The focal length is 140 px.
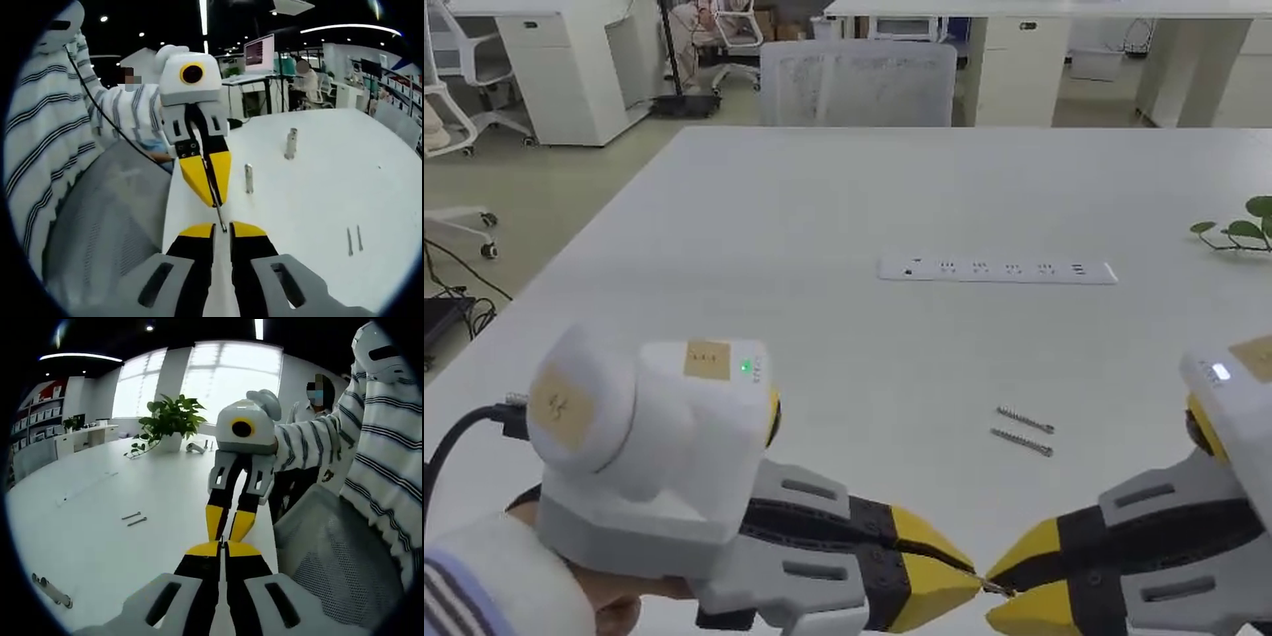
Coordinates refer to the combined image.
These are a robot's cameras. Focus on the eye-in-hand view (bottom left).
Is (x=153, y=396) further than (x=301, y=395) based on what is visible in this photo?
Yes

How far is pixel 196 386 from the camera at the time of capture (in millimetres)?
2148

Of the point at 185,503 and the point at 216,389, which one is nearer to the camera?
the point at 185,503

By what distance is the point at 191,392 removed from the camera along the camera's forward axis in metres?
2.206

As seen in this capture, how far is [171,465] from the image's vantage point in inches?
24.09

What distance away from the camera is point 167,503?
13.83 inches

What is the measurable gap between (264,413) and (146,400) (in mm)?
3388

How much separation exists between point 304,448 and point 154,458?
0.655 m

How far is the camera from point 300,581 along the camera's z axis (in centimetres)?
17.8

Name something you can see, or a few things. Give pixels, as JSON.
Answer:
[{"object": "striped sleeve", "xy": [308, 444]}]

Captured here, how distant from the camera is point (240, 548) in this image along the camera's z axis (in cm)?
9.4

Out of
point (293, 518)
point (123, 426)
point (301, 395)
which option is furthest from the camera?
point (123, 426)

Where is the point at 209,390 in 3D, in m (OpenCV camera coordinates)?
(-0.198, -1.614, 2.142)

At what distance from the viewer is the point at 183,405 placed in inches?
28.39

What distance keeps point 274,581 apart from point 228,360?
9.458 feet

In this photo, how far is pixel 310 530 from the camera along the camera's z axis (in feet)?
0.788

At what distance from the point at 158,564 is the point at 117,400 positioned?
4.332 meters

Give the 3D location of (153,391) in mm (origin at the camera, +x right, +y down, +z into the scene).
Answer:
(-1477, -1967, 2368)
